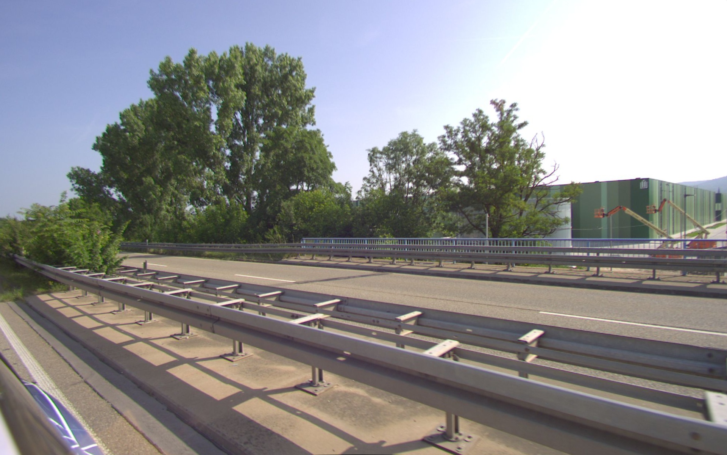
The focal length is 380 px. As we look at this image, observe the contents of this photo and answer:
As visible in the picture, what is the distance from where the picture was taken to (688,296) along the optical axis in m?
9.17

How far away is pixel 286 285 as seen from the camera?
505 inches

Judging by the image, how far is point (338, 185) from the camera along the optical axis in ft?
118

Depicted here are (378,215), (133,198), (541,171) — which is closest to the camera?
(541,171)

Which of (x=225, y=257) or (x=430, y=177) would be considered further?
(x=225, y=257)

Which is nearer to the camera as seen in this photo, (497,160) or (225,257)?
(497,160)

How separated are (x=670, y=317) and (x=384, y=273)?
958 cm

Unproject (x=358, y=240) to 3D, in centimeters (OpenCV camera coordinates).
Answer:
(3, 84, 2254)

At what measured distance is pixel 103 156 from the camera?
210 feet

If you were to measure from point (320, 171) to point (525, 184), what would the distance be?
737 inches

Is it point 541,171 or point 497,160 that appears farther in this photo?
point 497,160

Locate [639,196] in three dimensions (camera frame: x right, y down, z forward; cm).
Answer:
(5635, -580, 7553)

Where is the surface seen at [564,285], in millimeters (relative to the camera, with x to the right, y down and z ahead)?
(6059, 1688, 11055)

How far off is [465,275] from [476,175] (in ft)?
29.9

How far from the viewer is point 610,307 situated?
823 cm

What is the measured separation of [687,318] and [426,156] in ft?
63.1

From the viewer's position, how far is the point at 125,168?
6534 centimetres

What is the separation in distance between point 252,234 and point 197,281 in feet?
56.0

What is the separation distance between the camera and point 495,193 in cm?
1924

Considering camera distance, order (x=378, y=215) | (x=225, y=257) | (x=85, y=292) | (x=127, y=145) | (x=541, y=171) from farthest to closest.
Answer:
(x=127, y=145) > (x=225, y=257) > (x=378, y=215) > (x=541, y=171) > (x=85, y=292)

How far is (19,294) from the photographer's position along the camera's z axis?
9.24 metres

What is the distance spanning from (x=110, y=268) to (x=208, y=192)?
99.8 feet

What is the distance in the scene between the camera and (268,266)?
20.6 meters
